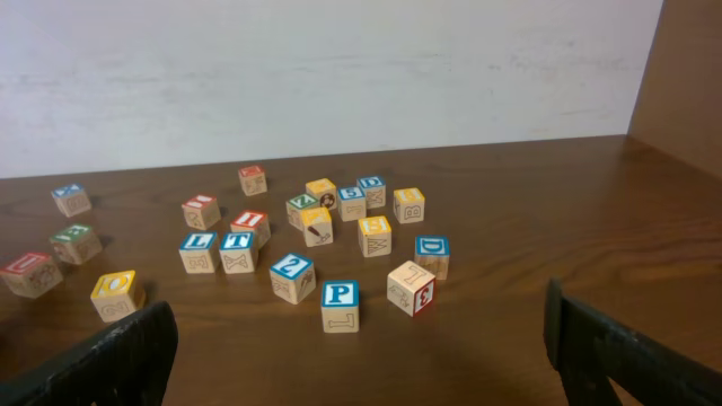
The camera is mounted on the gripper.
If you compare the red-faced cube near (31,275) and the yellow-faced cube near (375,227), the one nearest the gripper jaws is the yellow-faced cube.
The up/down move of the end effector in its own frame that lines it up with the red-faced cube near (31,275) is 13.3 cm down.
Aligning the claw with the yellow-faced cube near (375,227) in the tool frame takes 1.6 cm to the right and 10.9 cm down.
